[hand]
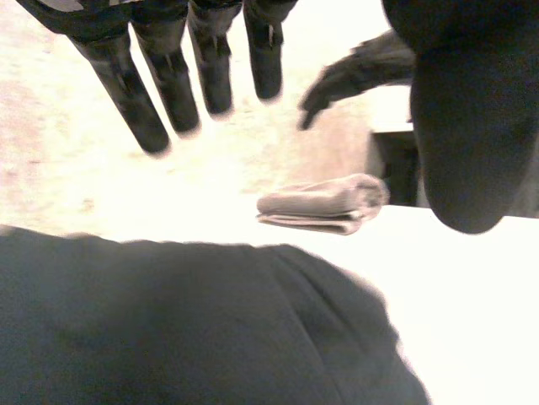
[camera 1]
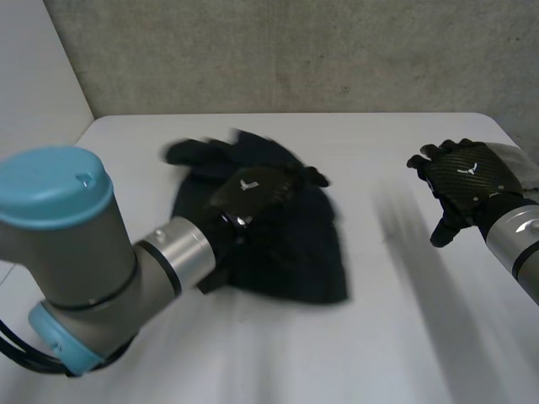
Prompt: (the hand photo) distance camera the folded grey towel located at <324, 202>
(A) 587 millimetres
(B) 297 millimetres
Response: A

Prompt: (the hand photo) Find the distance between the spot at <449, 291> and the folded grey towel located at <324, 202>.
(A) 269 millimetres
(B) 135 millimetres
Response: A

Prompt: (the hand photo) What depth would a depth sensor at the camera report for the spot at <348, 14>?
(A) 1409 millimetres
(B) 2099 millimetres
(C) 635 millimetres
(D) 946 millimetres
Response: A

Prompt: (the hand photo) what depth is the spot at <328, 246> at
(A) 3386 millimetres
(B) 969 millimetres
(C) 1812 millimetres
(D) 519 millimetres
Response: D

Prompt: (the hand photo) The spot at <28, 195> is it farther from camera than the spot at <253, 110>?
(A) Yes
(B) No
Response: B

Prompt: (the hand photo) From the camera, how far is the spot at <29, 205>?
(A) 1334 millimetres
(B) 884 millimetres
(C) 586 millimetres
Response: C

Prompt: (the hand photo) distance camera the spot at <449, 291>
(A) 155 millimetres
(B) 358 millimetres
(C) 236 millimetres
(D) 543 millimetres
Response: B

